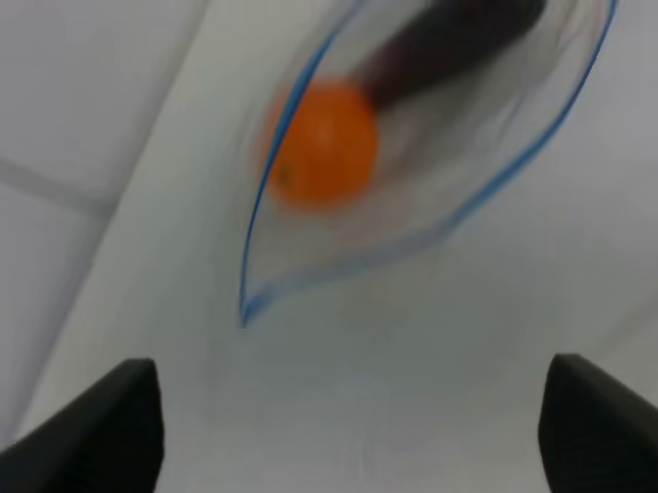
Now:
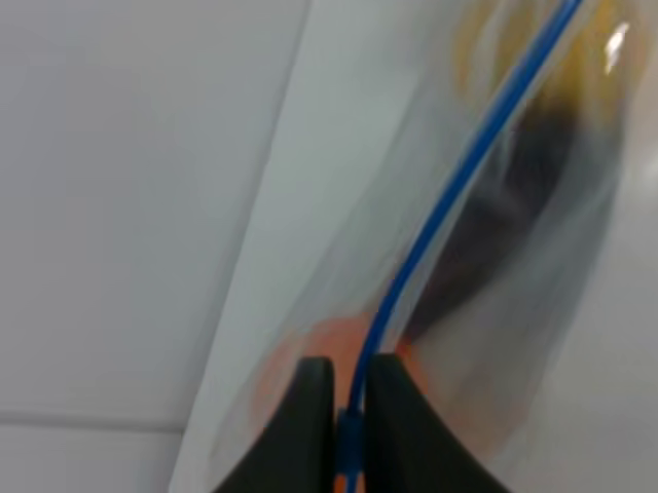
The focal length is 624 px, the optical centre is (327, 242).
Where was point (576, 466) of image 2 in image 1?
[472, 174]
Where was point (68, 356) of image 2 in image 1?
[35, 73]
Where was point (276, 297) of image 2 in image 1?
[235, 57]
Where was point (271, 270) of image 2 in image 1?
[232, 34]
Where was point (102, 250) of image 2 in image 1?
out of view
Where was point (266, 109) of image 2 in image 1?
out of view
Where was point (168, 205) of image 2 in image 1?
out of view
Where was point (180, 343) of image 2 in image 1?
[134, 86]
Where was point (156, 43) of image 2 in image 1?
out of view
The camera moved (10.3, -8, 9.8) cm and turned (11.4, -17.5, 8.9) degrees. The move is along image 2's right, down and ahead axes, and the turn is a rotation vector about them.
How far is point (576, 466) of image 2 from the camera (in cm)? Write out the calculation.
Same point in image 1: (472, 174)
Lens distortion: small
Without the rotation = (472, 174) rotated by (-11.4, 17.5, -8.9) degrees = (689, 258)
Parallax in y = 258 - 466 = -208 px
Pixels from centre = 258 - 242 = 16 px
Depth = (focal length * move down - pixels from centre * move ahead) / parallax = (624 * (-8) - 16 * 9.8) / (-208) = (-4992 - 156.8) / (-208) = -5148.8 / (-208) = 24.8 cm
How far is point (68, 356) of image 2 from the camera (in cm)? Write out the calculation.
Same point in image 1: (35, 73)
Lens distortion: small
Without the rotation = (35, 73) rotated by (-11.4, 17.5, -8.9) degrees = (238, 238)
Parallax in x = 238 - 68 = 170 px
Pixels from centre = 238 - 327 = -89 px
Depth = (focal length * move right - pixels from centre * move ahead) / parallax = (624 * 10.3 - (-89) * 9.8) / 170 = (6427.2 - (-872.2)) / 170 = 7299.4 / 170 = 42.9 cm
